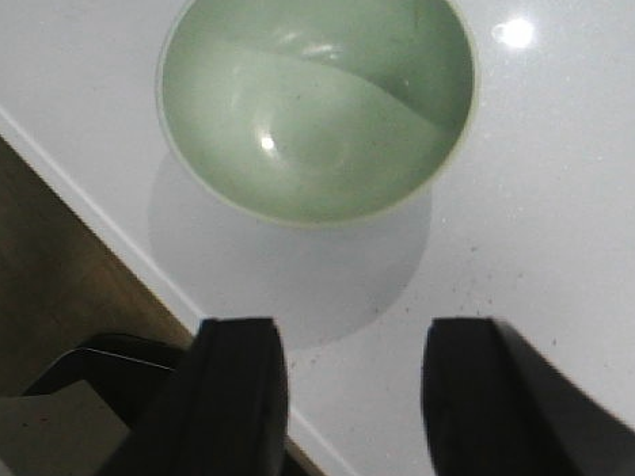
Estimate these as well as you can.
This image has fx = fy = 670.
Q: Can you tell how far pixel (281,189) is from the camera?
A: 12.1 in
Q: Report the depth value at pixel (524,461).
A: 3.1 in
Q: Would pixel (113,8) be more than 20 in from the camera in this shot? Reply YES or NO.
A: NO
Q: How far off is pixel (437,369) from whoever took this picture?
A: 3.9 in
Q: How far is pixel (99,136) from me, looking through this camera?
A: 13.4 in
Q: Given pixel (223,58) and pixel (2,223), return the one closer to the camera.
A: Pixel (223,58)
